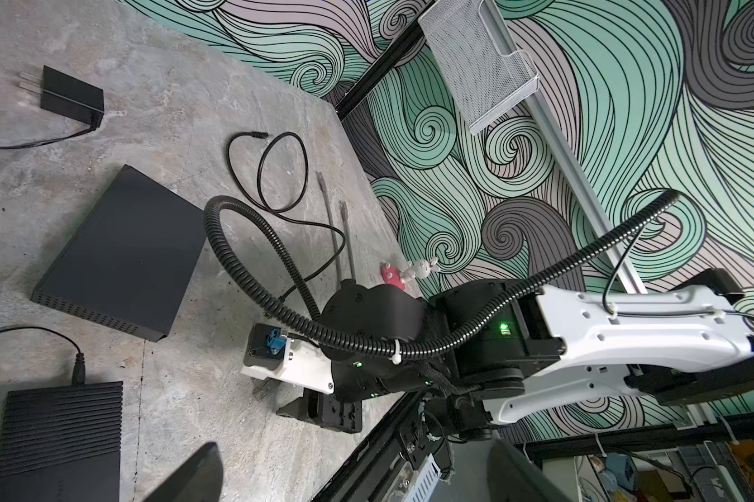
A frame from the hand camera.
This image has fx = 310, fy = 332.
> When packing items in order from the camera's right side to its left side, would the gripper be packed after the black power lead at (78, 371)?
Options: no | yes
no
> Would the horizontal pixel coordinate of the centre be smaller than that of the plug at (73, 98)?
Options: no | yes
no
